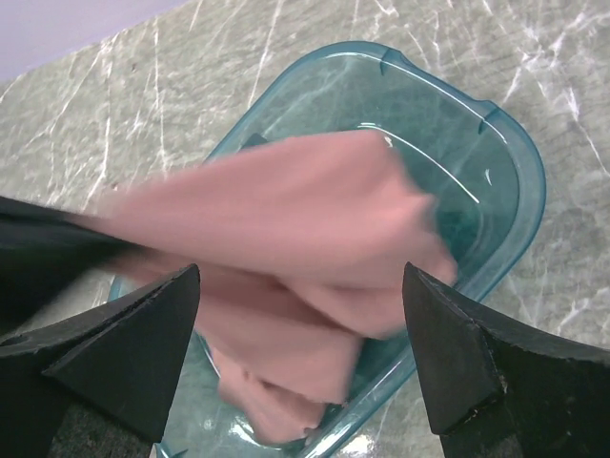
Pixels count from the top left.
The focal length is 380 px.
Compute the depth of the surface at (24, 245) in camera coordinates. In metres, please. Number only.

0.168

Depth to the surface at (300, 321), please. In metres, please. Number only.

0.285

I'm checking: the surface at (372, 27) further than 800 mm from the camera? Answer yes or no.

No

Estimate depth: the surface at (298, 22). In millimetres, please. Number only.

462

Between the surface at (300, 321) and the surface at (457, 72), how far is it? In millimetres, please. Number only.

278

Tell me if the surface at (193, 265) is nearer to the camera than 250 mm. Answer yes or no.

Yes

